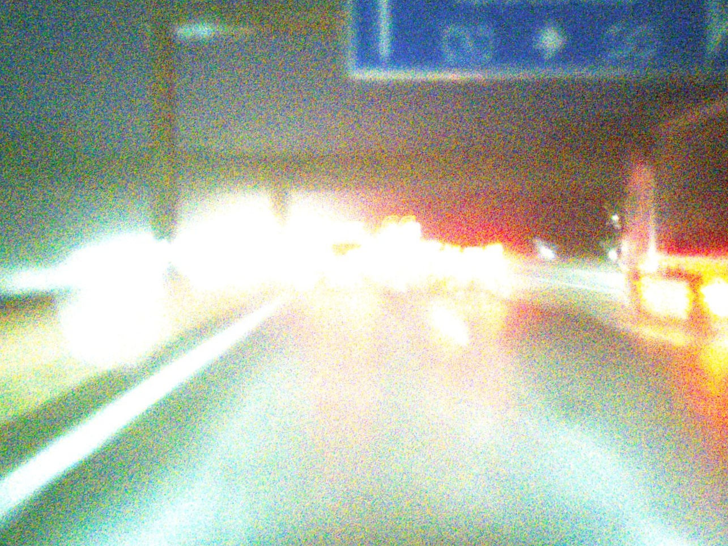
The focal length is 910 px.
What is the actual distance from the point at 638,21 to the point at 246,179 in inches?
1481

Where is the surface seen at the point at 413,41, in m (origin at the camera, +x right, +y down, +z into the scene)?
(1.13, -4.97, 20.44)

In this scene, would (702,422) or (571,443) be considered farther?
(702,422)

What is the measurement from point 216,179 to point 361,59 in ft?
118

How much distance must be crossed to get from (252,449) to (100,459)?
3.52 feet

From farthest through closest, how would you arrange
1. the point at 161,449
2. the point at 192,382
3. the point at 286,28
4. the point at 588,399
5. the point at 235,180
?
the point at 235,180
the point at 286,28
the point at 192,382
the point at 588,399
the point at 161,449

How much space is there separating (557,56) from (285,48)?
6.14 meters

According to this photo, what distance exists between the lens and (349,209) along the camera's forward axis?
21051mm

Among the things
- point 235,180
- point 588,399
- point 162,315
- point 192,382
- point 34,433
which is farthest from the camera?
point 235,180

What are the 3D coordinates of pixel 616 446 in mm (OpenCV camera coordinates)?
(1946, 1274, 7060)

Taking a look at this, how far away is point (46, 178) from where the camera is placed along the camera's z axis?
55162 mm

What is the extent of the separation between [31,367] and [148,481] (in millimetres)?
3454

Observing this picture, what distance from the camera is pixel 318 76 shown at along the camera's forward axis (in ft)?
67.5

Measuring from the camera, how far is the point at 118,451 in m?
6.87

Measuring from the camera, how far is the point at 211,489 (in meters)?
5.64

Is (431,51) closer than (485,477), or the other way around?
(485,477)

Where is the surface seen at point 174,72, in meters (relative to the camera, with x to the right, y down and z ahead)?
(-4.33, -4.36, 20.80)

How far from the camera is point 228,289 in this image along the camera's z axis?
2254 centimetres

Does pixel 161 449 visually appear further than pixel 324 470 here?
Yes

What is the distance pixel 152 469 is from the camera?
628 cm

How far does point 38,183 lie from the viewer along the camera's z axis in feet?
181

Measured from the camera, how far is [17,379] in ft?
27.8

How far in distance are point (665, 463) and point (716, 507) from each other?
3.89 feet
